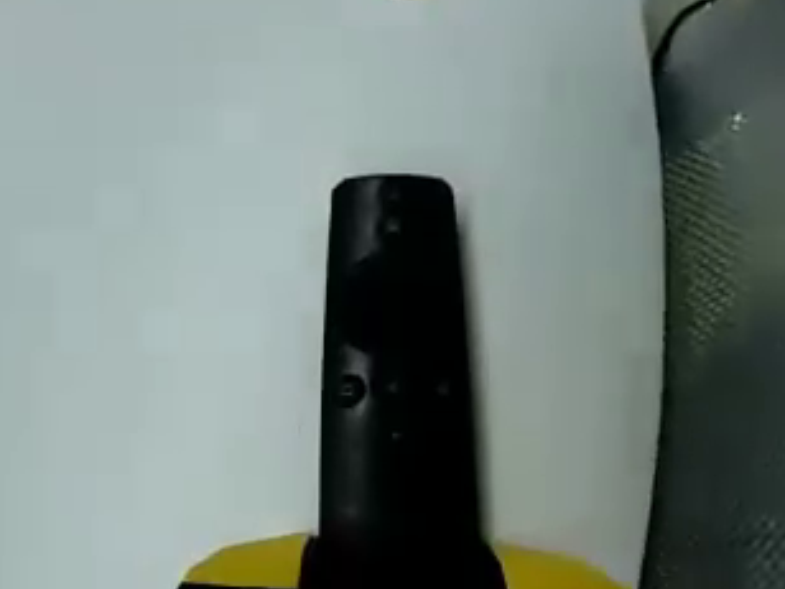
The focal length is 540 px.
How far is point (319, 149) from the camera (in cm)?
18.8
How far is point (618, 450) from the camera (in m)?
0.134
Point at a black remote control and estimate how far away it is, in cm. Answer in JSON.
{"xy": [409, 580], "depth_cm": 9.9}
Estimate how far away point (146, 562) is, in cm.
12.0
